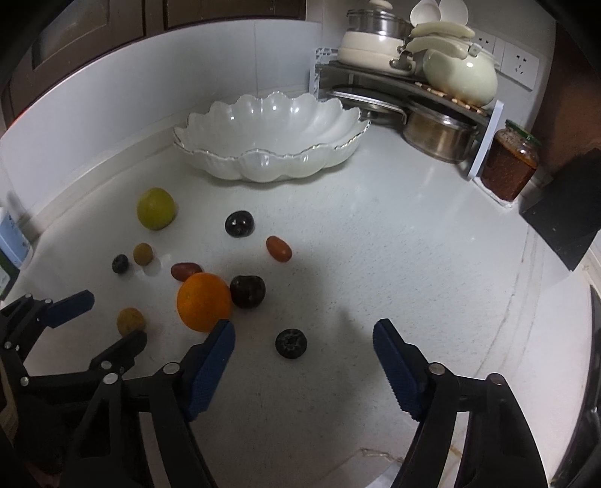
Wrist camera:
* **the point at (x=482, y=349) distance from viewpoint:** 16 cm
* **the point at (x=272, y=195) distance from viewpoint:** 27 cm
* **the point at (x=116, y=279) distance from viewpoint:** 19 cm
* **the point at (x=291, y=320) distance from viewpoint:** 18 cm
